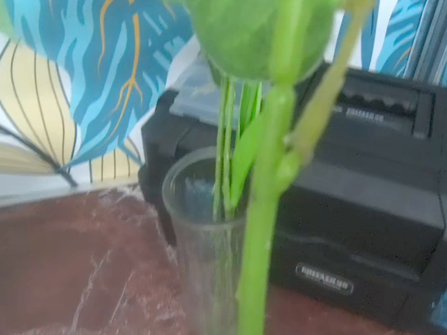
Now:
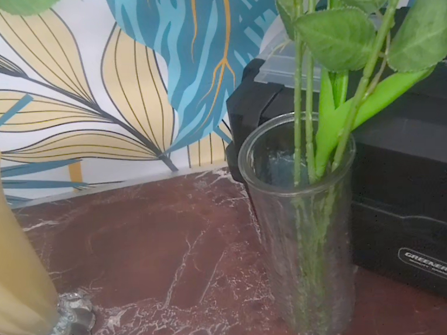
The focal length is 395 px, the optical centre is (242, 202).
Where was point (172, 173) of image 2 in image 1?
[72, 189]
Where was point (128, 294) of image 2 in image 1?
[28, 320]
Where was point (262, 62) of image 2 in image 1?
[175, 94]
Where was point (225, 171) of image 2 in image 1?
[131, 189]
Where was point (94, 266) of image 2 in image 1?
out of view
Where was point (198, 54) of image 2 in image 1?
[105, 72]
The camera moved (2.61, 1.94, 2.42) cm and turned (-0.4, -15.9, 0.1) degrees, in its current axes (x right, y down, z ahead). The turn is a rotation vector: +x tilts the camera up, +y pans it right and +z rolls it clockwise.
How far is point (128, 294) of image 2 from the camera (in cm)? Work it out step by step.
Same point in image 1: (28, 320)
Lens distortion: small, but non-square pixels can throw off triangulation
Estimated depth ≈ 46.8 cm
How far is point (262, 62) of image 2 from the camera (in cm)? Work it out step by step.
Same point in image 1: (175, 94)
Lens distortion: small, but non-square pixels can throw off triangulation
Estimated depth ≈ 37.9 cm
